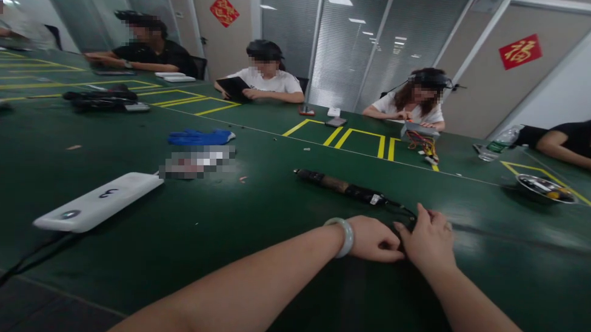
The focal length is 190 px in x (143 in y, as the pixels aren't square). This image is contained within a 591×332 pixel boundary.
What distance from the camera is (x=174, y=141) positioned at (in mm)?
667

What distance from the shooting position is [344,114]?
3.453ft

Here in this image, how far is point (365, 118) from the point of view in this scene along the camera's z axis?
3.453 feet

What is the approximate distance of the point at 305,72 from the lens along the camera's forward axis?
5.49m

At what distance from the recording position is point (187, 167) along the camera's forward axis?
55.9cm

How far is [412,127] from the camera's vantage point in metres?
0.80

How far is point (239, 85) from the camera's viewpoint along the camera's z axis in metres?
1.11

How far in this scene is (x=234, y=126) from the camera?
0.81 m

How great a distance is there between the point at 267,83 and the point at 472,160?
1.39 metres

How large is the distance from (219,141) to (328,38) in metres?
3.02

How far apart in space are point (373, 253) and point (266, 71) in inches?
53.76

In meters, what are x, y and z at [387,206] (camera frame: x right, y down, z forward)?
(0.223, 0.133, 0.433)

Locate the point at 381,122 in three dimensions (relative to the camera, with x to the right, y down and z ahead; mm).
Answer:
(531, -357, 1049)

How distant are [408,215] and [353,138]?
480 millimetres

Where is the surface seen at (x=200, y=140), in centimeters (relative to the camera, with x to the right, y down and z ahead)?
(-28.0, -10.8, 64.9)

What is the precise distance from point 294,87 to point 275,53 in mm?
277

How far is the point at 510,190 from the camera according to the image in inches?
20.50

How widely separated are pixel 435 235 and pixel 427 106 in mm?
1121

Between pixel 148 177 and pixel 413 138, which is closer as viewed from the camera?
pixel 148 177
